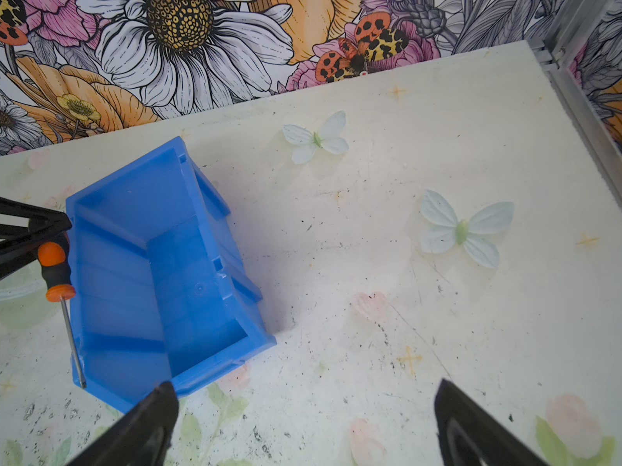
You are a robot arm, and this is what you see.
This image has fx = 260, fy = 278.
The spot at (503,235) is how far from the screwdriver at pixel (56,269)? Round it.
Close to 46 centimeters.
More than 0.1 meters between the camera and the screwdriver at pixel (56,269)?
yep
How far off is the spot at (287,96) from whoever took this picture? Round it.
That's 47 centimeters.
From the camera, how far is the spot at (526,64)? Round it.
Close to 41 centimeters.
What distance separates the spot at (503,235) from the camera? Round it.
31 centimeters or so.
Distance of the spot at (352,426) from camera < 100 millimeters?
nope
